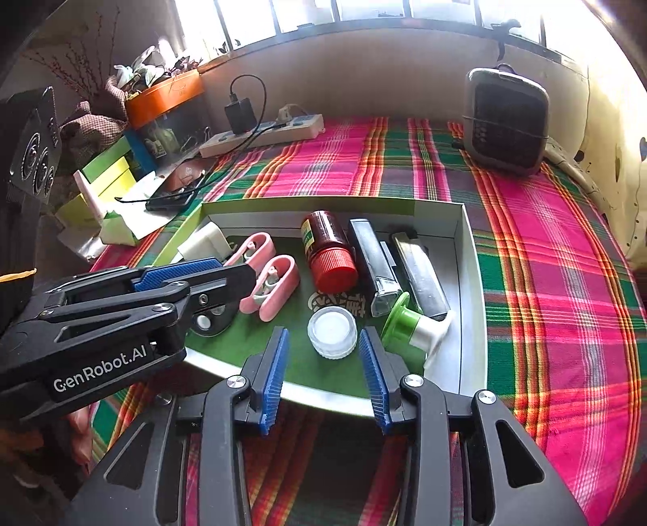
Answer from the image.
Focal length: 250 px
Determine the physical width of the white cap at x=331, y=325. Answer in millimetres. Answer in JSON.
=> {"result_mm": 26}
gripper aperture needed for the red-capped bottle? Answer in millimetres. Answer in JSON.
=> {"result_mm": 30}
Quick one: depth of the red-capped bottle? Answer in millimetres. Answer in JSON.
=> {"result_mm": 160}
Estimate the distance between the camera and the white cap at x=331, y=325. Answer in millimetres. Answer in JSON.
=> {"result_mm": 137}
